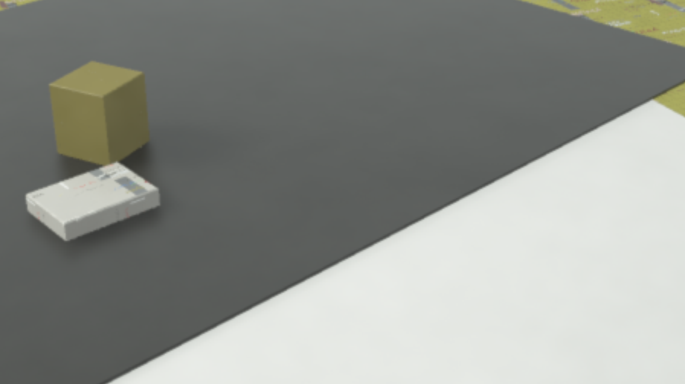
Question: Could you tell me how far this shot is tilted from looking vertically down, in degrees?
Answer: 61°

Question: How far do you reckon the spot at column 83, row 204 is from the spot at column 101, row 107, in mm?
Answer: 67 mm

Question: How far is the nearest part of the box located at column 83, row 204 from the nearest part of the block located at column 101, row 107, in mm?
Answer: 15 mm

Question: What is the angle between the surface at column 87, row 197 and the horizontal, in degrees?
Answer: 0°

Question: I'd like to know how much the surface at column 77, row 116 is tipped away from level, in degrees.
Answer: 90°

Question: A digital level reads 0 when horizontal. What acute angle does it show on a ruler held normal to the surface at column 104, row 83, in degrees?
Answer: 90°

